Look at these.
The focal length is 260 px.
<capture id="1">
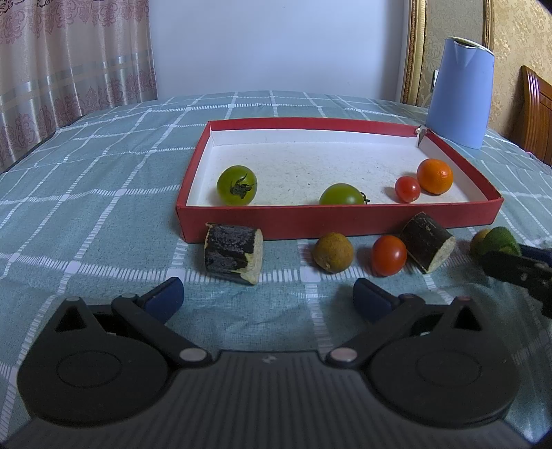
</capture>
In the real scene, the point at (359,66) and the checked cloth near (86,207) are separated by 1.078m, point to point.
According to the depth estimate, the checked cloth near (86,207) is 0.209m from the camera.
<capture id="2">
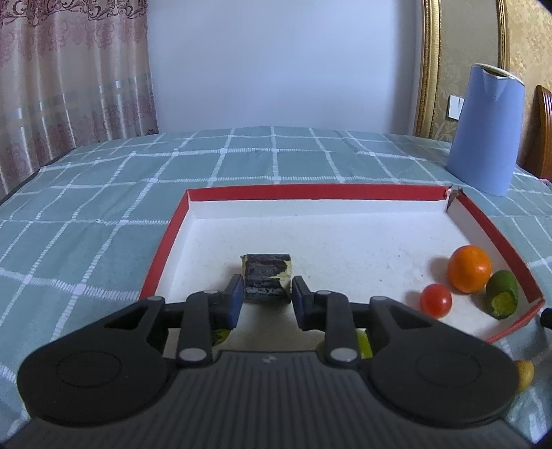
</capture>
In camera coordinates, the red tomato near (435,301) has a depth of 0.143m.
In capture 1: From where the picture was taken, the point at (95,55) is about 0.720m away.
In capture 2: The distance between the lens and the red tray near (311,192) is 0.250m.
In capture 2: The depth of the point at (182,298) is 0.172m.
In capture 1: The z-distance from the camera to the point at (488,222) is 0.193m.
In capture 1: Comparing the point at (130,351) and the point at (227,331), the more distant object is the point at (227,331).
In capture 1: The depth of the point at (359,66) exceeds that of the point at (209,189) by 0.657m.
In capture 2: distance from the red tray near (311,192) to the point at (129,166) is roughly 0.312m
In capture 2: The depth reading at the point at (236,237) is 0.229m.
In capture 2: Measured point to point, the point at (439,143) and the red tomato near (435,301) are 0.577m apart.
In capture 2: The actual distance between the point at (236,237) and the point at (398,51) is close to 0.971m.
